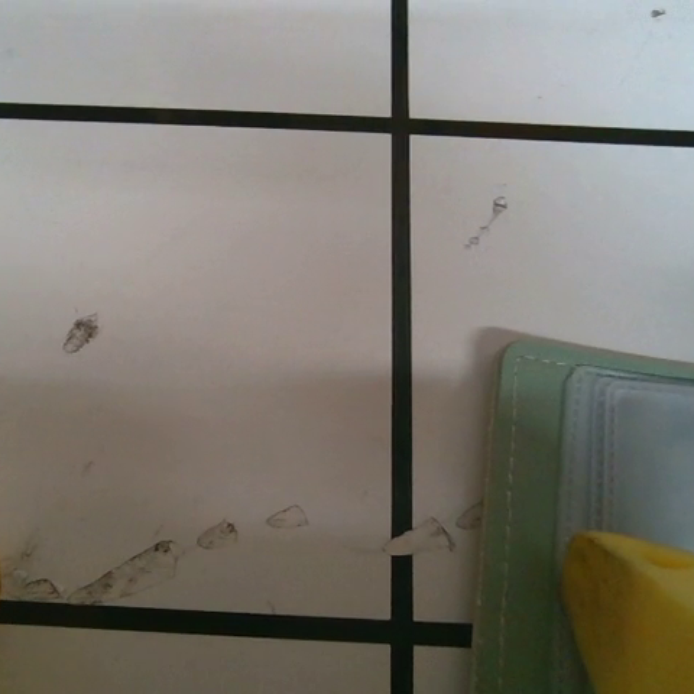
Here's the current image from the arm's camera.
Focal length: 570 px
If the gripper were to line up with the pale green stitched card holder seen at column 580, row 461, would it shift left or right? Hmm, right.
